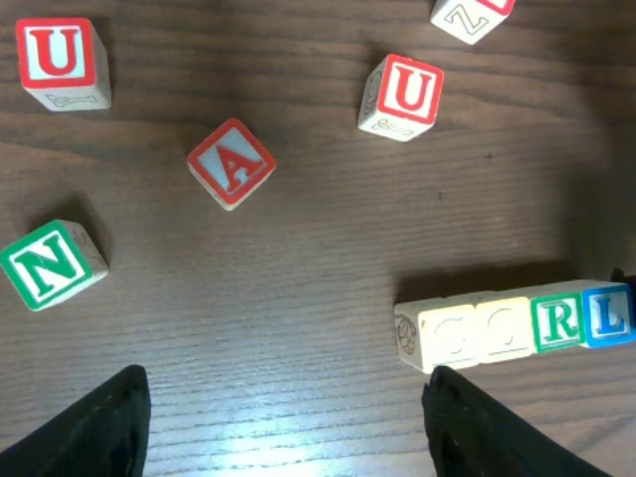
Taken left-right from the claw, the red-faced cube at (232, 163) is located 2.2cm left.
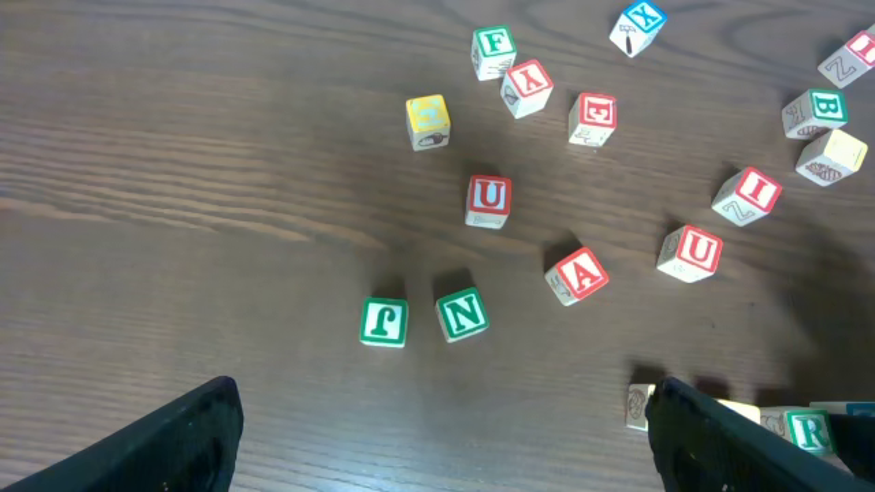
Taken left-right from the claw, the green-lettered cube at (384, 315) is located 3.7cm left.
